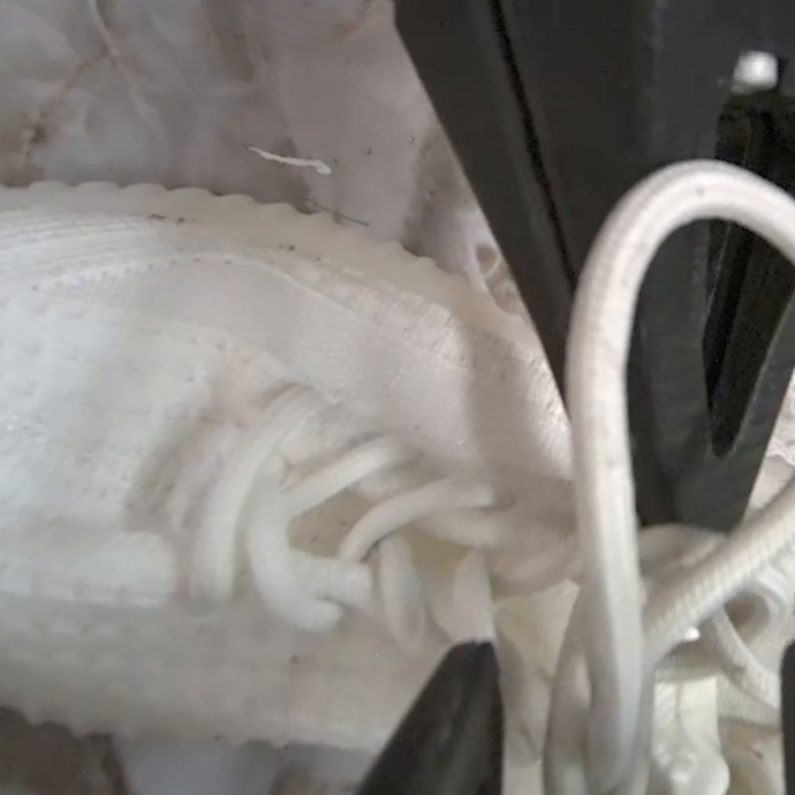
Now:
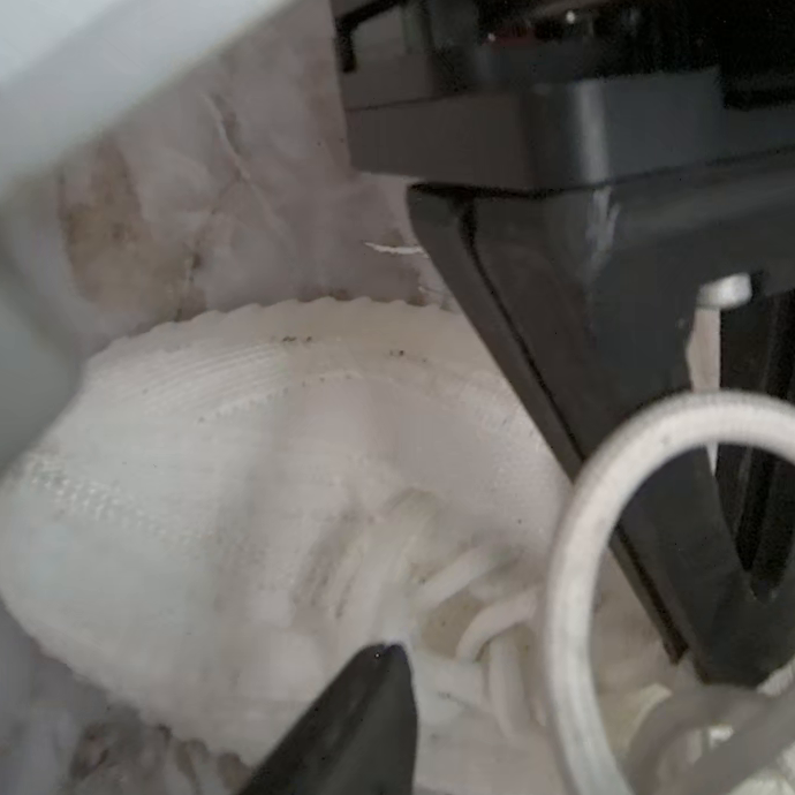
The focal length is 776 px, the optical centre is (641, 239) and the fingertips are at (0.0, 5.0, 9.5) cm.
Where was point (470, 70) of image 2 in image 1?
out of view
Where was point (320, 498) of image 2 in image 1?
[176, 393]
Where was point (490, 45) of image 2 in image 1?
out of view
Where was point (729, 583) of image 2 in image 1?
[695, 426]
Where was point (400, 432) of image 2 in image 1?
[285, 324]
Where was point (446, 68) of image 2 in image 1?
out of view
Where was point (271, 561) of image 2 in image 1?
[103, 462]
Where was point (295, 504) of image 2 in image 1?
[143, 397]
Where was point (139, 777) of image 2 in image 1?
out of view
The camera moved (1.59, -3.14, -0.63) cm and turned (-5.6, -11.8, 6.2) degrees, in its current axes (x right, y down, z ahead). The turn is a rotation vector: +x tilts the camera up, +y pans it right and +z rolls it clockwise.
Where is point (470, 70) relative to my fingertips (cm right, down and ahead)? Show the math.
Match in image 1: out of view, so can't triangulate
Depth ≈ 8.3 cm
Right of the camera = (x − centre x) × depth ÷ focal length = (470 − 641) × 8.3 ÷ 776 = -1.8 cm
Down from the camera = (y − centre y) × depth ÷ focal length = (70 − 239) × 8.3 ÷ 776 = -1.8 cm
Offset = (right, down, depth) − fingertips = (-1.8, -1.8, 8.3) − (0.0, 5.0, 9.5) = (-1.8, -6.8, -1.2) cm
Would closing now pinch that exact spot? no
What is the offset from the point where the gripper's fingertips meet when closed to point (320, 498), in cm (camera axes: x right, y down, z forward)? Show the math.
Match in image 1: (176, 393)
Lens distortion: small
With the camera's turn undone = (176, 393) rotated by (5.6, 11.8, -6.2) degrees = (390, 341)
Parallax in y = 341 − 498 = -157 px
Pixels from centre = 341 − 239 = 102 px
Depth = (focal length × move down − pixels from centre × move ahead) ÷ parallax = (776 × (-3.14) − 102 × (-0.63)) ÷ (-157) = (-2436.64 − (-64.26)) ÷ (-157) = -2372.38 ÷ (-157) = 15.1 cm
Right of the camera ≈ -6.3 cm
Down from the camera ≈ 4.7 cm
Offset = (right, down, depth) − fingertips = (-6.3, 4.7, 15.1) − (0.0, 5.0, 9.5) = (-6.3, -0.3, 5.6) cm
Would closing now pinch that exact spot? no
